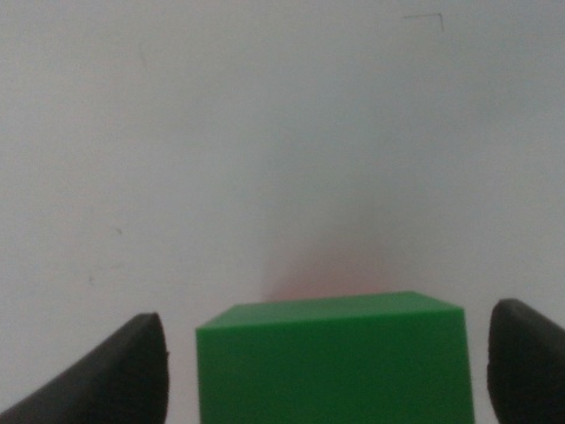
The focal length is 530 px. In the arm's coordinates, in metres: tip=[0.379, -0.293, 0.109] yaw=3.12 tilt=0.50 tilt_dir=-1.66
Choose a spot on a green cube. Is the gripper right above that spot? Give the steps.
Green cube: pixel (354, 359)
Spot straight below the gripper: (339, 342)
Offset right in the image ≈ 0.003 m
Offset up in the image ≈ -0.002 m
Image right, in the arm's axes = (cos(yaw), sin(yaw)) = (cos(3.12), sin(3.12)) = (-1.000, 0.022)
Image up, in the arm's axes = (-sin(yaw), cos(yaw)) = (-0.022, -1.000)
Move = offset right × image right + offset up × image up = 0.003 × (-1.000, 0.022) + (-0.002) × (-0.022, -1.000) = (-0.003, 0.002) m
New position = tip + move = (0.379, -0.293) + (-0.003, 0.002) = (0.376, -0.291) m
Length of the move = √((-0.003)² + 0.002²) = 0.004 m
Lined up (within 0.02 m)? 0.004 < 0.02, so yes
